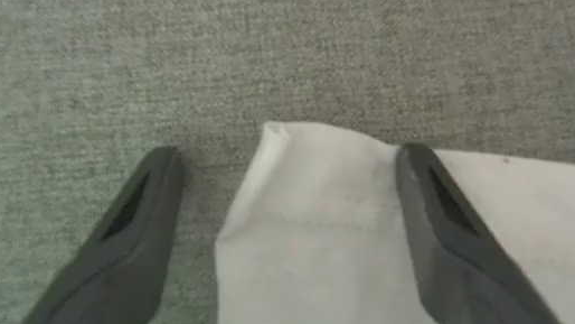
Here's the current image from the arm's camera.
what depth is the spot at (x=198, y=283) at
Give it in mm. 105 mm
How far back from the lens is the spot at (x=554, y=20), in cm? 11.0 cm
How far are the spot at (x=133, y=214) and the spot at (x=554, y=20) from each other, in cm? 9.0 cm
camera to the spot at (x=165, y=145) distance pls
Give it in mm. 107 mm
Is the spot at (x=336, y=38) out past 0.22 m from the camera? no
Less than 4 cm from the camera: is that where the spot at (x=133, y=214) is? no
